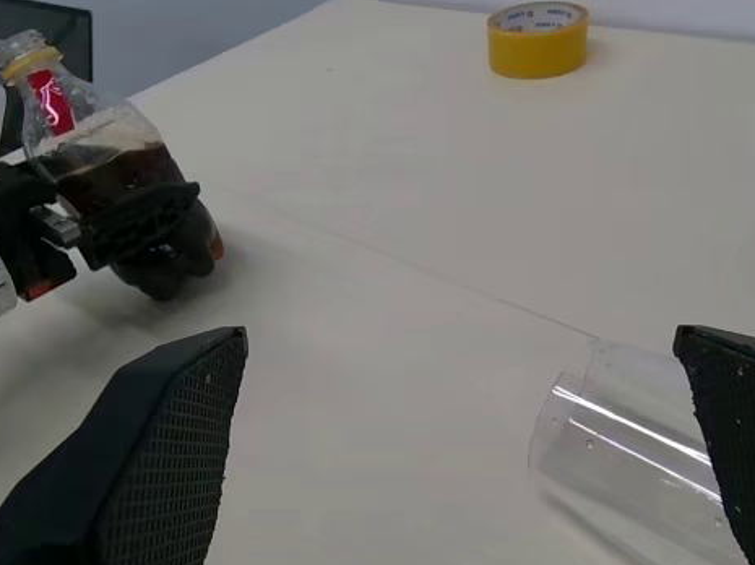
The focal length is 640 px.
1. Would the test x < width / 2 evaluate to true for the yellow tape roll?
no
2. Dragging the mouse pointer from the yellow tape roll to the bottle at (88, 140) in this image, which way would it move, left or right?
left
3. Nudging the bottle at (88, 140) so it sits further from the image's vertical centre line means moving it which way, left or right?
left
